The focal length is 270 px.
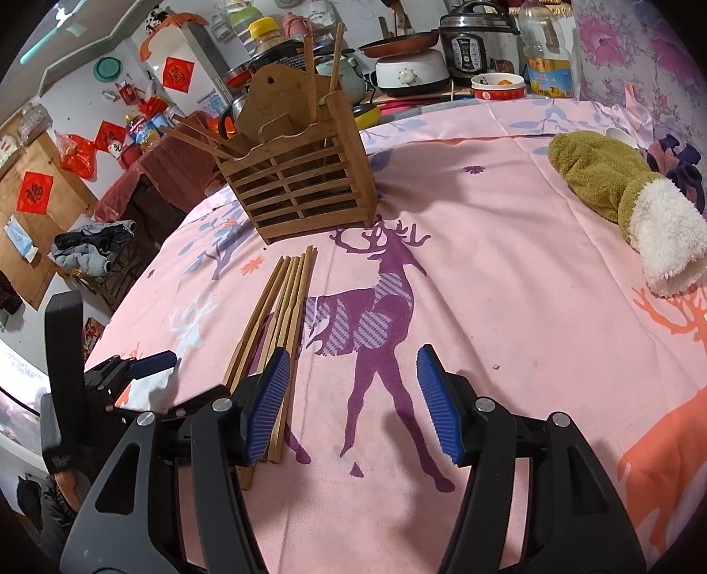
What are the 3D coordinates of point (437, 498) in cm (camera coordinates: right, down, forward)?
(4.2, 10.9, 10.0)

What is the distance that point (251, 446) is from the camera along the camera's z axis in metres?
0.066

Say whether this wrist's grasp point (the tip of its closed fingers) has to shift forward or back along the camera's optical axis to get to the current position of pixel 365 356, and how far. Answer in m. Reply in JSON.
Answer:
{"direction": "forward", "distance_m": 0.044}

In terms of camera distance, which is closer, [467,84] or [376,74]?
[467,84]

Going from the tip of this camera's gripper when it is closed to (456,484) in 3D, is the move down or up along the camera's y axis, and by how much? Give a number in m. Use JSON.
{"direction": "down", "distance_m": 0.065}

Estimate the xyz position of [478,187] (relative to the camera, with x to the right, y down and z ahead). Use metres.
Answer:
(0.128, -0.097, 0.247)

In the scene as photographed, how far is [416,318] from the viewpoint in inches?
7.00

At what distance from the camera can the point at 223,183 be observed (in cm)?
189.7

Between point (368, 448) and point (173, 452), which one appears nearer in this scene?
point (173, 452)

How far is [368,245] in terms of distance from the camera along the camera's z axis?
0.824ft

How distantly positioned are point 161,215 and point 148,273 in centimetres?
205.7

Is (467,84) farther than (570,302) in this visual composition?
Yes

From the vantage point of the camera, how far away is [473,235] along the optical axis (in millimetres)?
207

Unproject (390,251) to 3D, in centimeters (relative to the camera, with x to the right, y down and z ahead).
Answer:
(3.2, -2.7, 23.2)

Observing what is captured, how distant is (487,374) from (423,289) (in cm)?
7.7

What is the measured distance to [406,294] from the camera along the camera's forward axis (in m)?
0.194

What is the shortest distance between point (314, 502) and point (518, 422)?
0.120 metres

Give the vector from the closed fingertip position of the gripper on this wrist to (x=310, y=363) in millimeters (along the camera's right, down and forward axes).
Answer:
(-32, 21, 55)

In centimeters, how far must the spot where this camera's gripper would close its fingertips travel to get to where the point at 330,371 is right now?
5.3

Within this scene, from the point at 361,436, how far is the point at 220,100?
2.552m

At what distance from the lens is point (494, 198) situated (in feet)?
0.749

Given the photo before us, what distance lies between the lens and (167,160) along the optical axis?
52.17 inches

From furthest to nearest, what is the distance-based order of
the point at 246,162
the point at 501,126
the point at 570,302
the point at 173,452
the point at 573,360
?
the point at 501,126 > the point at 246,162 > the point at 570,302 > the point at 573,360 > the point at 173,452

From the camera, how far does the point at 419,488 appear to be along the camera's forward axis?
10.7 cm

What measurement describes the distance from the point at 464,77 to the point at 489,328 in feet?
2.564

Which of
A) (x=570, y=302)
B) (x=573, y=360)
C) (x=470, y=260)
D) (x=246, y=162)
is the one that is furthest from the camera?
(x=246, y=162)

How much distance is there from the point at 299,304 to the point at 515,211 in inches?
8.16
